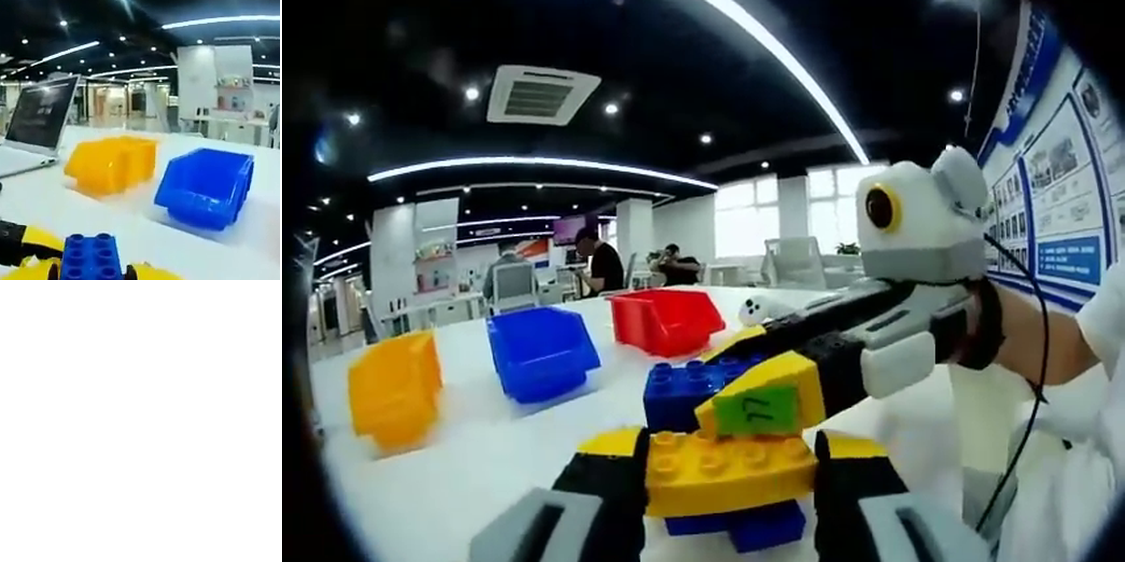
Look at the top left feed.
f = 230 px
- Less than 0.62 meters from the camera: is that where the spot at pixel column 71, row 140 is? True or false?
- false
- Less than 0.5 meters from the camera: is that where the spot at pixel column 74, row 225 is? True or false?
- true
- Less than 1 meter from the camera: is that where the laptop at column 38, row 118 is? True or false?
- true
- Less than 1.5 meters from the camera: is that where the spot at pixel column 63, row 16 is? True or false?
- false
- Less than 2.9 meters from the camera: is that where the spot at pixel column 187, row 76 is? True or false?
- false
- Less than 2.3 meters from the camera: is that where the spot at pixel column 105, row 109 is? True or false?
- false
